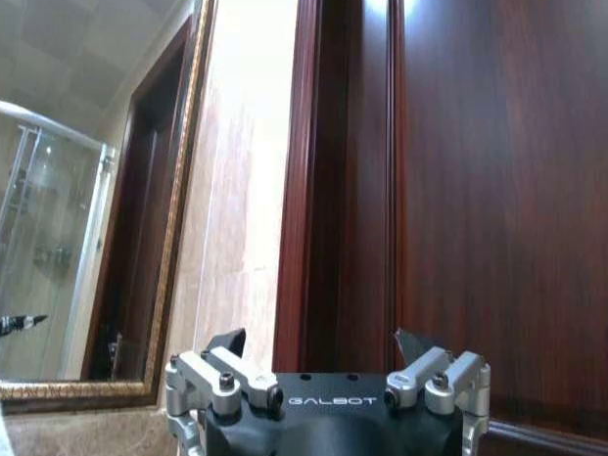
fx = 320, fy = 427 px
camera-to-spot at pixel column 270, row 144 distance - 33.1 inches.
the dark door located at column 478, row 189 z-depth - 20.9 inches.
estimated depth of the spot at pixel column 256, row 103 - 36.8 inches.
the spot at pixel column 348, row 30 depth estimate - 33.1 inches.
camera distance the spot at pixel column 247, row 122 minus the spot at pixel column 322, row 115 - 8.3 inches.
the spot at pixel column 199, row 225 camera distance - 39.5 inches.
